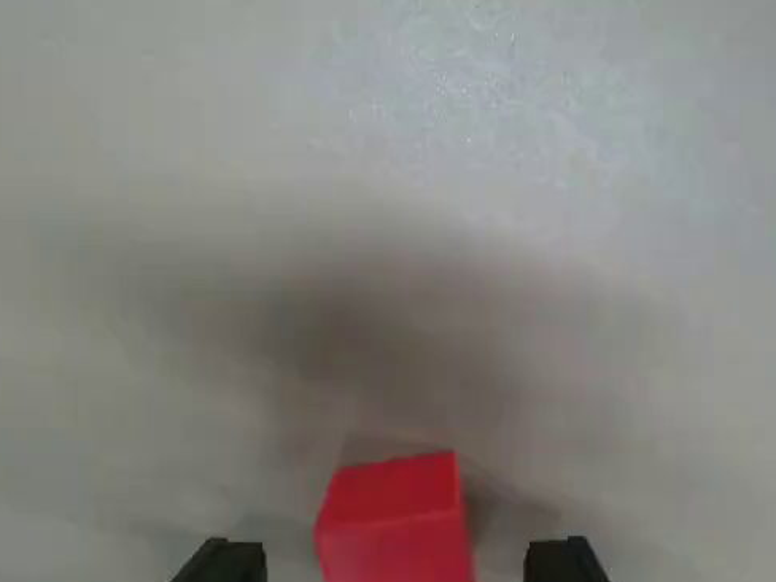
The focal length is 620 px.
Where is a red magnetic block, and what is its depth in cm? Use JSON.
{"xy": [398, 552], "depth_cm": 14.0}
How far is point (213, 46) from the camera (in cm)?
14.4
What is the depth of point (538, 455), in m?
0.172
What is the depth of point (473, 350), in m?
0.164
